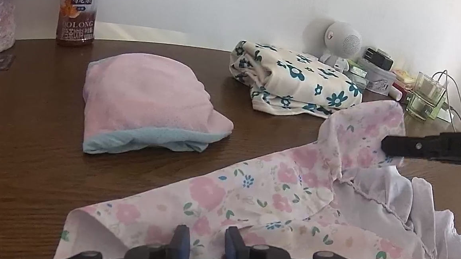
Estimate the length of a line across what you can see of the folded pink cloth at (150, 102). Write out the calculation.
Physical size ~ 11.4 cm
Endpoints: (84, 104), (210, 101)
Size in the image = sqrt((210 - 84)**2 + (104 - 101)**2) = 126 px
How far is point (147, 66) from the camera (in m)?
0.284
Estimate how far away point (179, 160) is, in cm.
23.4
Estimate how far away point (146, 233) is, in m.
0.157
